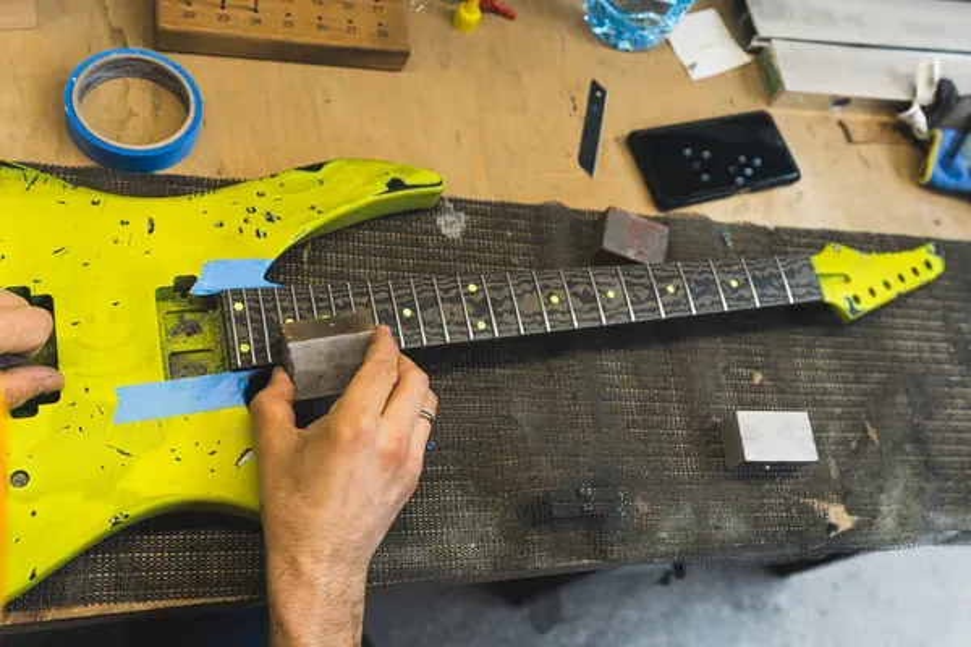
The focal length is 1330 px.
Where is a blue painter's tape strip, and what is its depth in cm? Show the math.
Position in the image: (182, 397)
Endpoints: (115, 408), (246, 384)
Span in the image = √((246 - 115)² + (408 - 384)²) = 133 px
Real span ≈ 10.2 cm
Depth = focal length × real span / span in the image = 1330 × 10.2 / 133 = 102.0 cm
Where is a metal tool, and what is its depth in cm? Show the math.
Position in the image: (593, 128)
Endpoints: (591, 177), (597, 83)
Span in the image = √((597 - 591)² + (177 - 83)²) = 94 px
Real span ≈ 9.1 cm
Depth = focal length × real span / span in the image = 1330 × 9.1 / 94 = 128.8 cm
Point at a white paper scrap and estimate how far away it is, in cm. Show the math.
Position in the image: (706, 46)
Endpoints: (678, 23), (738, 67)
Span in the image = √((738 - 678)² + (67 - 23)²) = 74 px
Real span ≈ 7.6 cm
Depth = focal length × real span / span in the image = 1330 × 7.6 / 74 = 136.6 cm
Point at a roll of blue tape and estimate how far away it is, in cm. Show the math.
Position in the image: (139, 71)
Endpoints: (70, 78), (195, 141)
Span in the image = √((195 - 70)² + (141 - 78)²) = 140 px
Real span ≈ 11.9 cm
Depth = focal length × real span / span in the image = 1330 × 11.9 / 140 = 113.0 cm
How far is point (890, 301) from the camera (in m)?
1.280
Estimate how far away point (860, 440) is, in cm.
120.4
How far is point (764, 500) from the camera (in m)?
1.157
